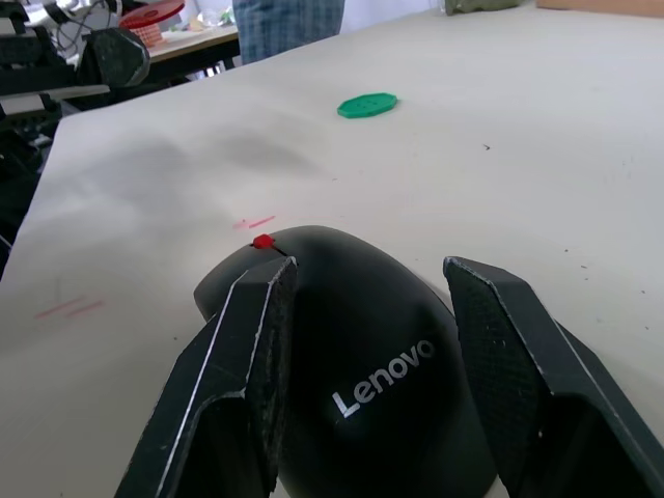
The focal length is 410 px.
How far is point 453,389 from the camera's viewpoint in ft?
0.301

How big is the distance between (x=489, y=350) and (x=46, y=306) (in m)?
0.213

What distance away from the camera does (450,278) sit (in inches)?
3.78

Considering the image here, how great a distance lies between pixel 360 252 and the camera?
0.123 meters

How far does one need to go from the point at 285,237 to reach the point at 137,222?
161mm

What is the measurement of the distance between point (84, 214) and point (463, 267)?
28.4 centimetres

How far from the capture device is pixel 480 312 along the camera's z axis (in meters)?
0.078

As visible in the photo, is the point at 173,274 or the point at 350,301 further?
the point at 173,274

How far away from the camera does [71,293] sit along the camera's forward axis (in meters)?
0.207

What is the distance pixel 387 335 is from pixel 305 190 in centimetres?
16.0

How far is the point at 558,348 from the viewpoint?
0.204 feet

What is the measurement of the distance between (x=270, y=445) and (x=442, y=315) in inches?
2.28

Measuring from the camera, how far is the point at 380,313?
0.338 feet

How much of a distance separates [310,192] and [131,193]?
14.5 cm

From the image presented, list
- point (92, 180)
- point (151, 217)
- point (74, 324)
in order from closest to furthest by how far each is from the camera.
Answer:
point (74, 324) < point (151, 217) < point (92, 180)

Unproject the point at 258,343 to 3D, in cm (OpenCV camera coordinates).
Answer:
(-1.1, 1.5, 6.5)

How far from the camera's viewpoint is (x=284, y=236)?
0.137m

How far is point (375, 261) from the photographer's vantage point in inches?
4.72

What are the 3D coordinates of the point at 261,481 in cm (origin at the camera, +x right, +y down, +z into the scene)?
(-1.1, 3.7, 6.4)

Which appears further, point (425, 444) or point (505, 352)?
point (425, 444)

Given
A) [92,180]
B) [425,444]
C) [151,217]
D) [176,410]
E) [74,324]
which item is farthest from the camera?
[92,180]

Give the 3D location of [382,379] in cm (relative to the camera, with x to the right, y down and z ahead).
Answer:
(1.2, 3.0, 9.4)

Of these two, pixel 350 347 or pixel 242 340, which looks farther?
pixel 350 347
